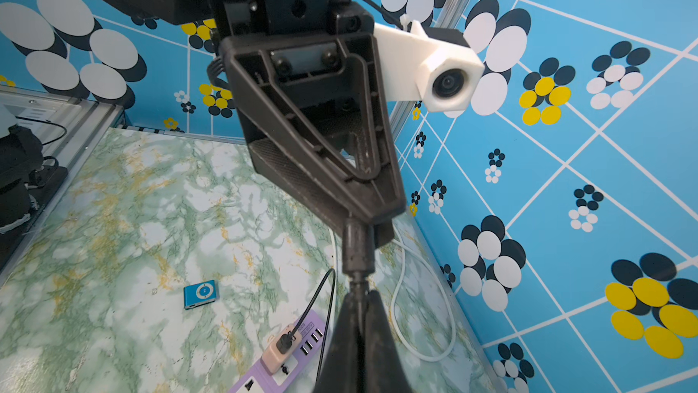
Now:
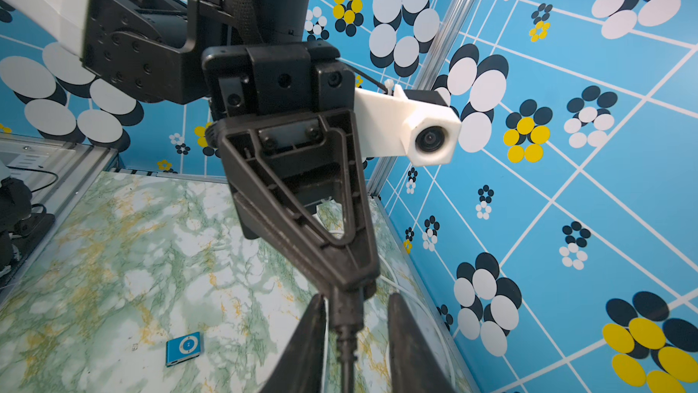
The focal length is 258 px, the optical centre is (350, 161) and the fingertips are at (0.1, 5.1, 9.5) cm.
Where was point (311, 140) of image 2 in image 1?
[328, 68]
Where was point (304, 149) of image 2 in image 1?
[320, 77]
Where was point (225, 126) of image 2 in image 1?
[231, 45]
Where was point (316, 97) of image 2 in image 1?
[333, 21]
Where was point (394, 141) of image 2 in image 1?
[410, 85]
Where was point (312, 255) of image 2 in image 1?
[335, 188]
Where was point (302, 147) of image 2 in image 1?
[318, 74]
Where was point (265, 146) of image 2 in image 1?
[279, 70]
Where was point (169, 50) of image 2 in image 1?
out of view
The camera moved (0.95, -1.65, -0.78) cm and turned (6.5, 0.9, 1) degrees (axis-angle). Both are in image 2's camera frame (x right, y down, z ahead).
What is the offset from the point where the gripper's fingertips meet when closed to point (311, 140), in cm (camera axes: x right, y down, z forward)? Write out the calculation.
Same point in image 1: (328, 68)
Lens distortion: small, but non-square pixels can throw off triangulation
Depth by eye ~ 13.0 cm
Right of the camera = (x - centre x) * depth / focal length = (311 - 350) * 13.0 / 258 = -2.0 cm
Down from the camera = (y - centre y) * depth / focal length = (140 - 161) * 13.0 / 258 = -1.1 cm
From the fingertips = (right, down, depth) - fingertips = (-2.0, -1.1, 13.0) - (0.1, 5.1, 9.5) = (-2.1, -6.2, 3.5) cm
Between the fingers? no
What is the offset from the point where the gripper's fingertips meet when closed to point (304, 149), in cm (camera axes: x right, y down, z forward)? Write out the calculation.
Same point in image 1: (320, 77)
Lens distortion: small, but non-square pixels can throw off triangulation
Depth by eye ~ 12.4 cm
Right of the camera = (x - centre x) * depth / focal length = (304 - 350) * 12.4 / 258 = -2.2 cm
Down from the camera = (y - centre y) * depth / focal length = (149 - 161) * 12.4 / 258 = -0.6 cm
From the fingertips = (right, down, depth) - fingertips = (-2.2, -0.6, 12.4) - (0.1, 5.1, 9.5) = (-2.3, -5.7, 2.9) cm
Between the fingers? no
